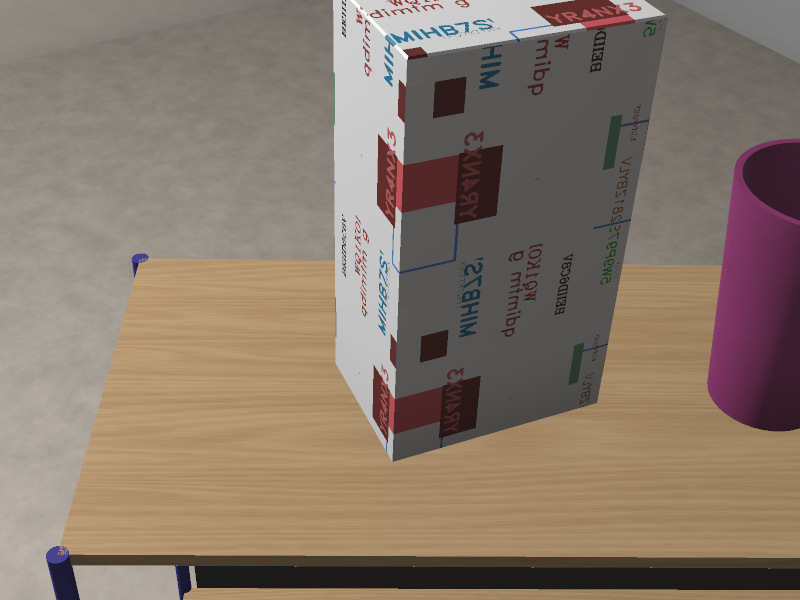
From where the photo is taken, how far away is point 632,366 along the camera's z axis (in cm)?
51.5

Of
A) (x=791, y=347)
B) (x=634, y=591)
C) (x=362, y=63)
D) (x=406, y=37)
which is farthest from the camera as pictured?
(x=634, y=591)

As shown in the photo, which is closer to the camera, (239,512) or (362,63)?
(362,63)

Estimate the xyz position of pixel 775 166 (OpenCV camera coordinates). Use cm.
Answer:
(15.4, -5.5, 46.6)

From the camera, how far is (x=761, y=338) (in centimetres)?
45.4

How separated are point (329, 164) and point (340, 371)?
235.1cm

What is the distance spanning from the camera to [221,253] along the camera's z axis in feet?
8.226

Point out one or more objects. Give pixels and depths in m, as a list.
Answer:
- box [483,205]: 0.401 m

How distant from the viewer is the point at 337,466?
0.460 meters

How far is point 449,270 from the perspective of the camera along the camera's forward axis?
412 mm

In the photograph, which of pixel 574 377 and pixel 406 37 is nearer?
pixel 406 37

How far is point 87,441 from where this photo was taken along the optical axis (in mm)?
2037

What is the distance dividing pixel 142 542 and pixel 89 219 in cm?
227.3

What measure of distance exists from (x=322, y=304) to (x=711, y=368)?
0.598ft

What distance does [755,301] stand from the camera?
1.464 feet

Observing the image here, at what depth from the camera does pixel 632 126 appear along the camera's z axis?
407 millimetres

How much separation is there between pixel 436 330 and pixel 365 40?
0.112 metres

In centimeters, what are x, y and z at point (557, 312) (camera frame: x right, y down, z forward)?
(6.2, 0.5, 44.9)
